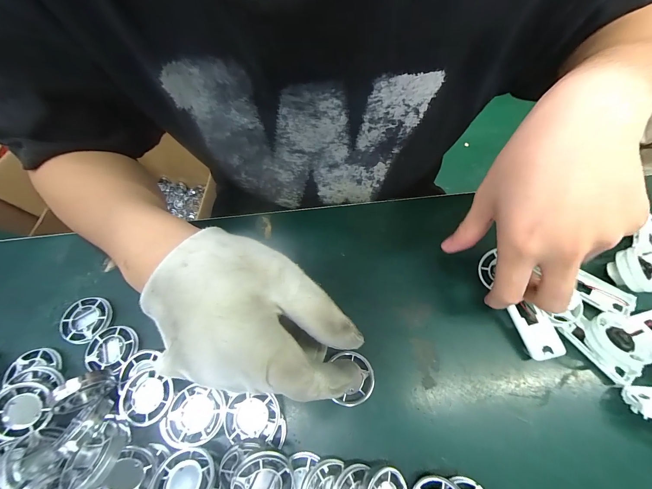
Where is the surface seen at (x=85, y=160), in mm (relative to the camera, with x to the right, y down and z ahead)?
(-215, -75, 257)

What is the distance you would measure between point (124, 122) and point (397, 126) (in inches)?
10.50

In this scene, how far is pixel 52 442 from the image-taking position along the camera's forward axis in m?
0.204

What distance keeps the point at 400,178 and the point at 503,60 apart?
14.4 cm

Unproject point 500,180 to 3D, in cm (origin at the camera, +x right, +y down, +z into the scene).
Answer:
(11.9, -4.4, 19.6)

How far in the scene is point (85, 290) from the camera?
0.266 meters

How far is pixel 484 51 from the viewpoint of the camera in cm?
23.3

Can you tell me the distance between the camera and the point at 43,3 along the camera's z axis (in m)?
0.183

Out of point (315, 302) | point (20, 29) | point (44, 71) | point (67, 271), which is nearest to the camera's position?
point (315, 302)

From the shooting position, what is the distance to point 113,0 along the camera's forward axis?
0.188m

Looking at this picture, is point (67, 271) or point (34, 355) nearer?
point (34, 355)

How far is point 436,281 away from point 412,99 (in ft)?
0.563

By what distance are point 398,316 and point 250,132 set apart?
0.781 ft

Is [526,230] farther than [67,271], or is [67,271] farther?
[67,271]

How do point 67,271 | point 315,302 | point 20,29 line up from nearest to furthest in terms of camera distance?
point 315,302
point 20,29
point 67,271

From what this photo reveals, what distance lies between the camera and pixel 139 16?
198 mm

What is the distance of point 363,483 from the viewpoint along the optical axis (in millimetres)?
189

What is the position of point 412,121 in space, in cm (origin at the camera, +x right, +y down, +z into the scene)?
(8.5, -12.2, 28.5)

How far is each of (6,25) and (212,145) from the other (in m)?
0.147

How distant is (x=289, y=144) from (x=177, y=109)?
11.2cm

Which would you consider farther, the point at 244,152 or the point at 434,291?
the point at 244,152

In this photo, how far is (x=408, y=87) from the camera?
0.256m

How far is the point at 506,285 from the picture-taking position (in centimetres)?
20.0
